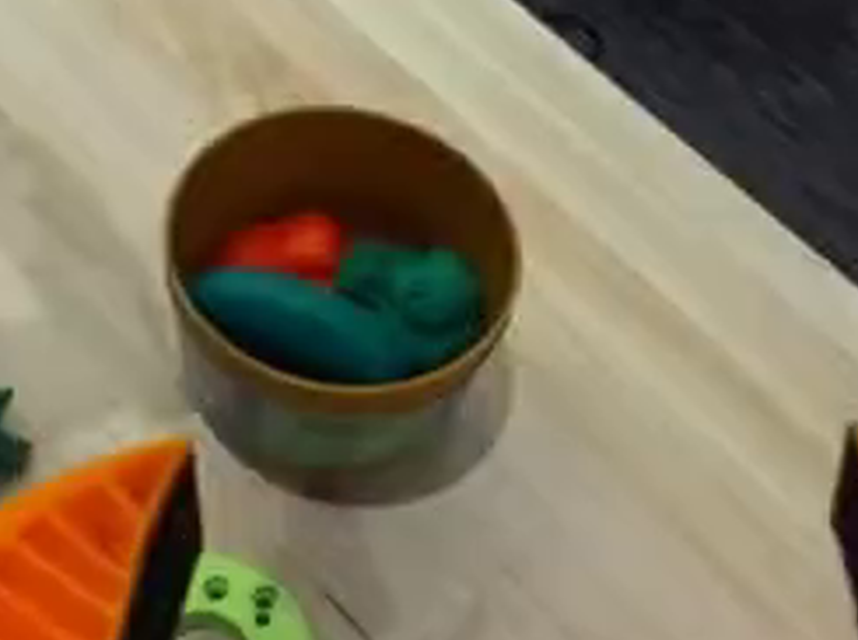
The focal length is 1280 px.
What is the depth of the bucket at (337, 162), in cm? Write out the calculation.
Actual size ≈ 14.9 cm
Edges: (341, 110), (341, 466)
Size in the image = 466 - 110 = 356 px
Distance from the camera = focal length · actual size / size in the image = 1280 · 14.9 / 356 = 53.6 cm
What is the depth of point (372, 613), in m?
0.527
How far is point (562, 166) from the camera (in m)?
0.670
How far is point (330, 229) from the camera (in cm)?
54.0
